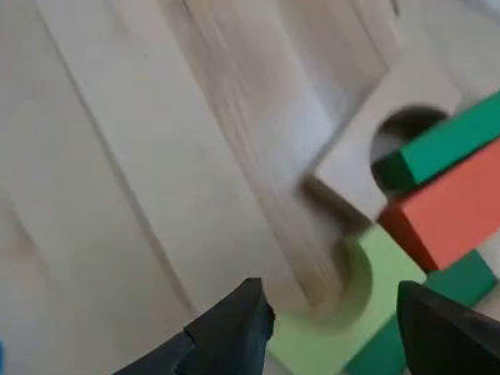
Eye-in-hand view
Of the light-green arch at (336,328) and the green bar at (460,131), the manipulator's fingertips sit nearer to the light-green arch.
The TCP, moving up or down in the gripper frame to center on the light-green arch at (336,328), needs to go 3.3 cm down.
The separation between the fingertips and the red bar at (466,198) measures 7.4 cm.
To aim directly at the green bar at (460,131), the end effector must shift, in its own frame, up.
